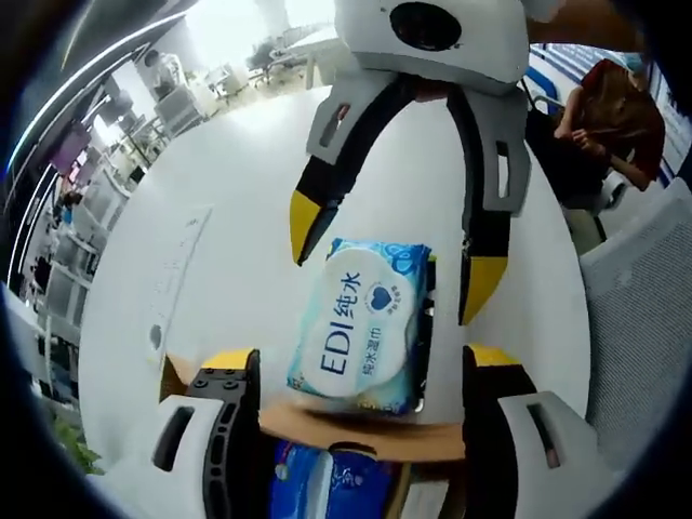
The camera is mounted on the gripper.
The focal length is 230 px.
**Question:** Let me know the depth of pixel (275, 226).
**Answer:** 29.0 cm

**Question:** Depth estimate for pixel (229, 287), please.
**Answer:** 25.7 cm

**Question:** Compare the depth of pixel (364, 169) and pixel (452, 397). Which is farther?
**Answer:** pixel (364, 169)

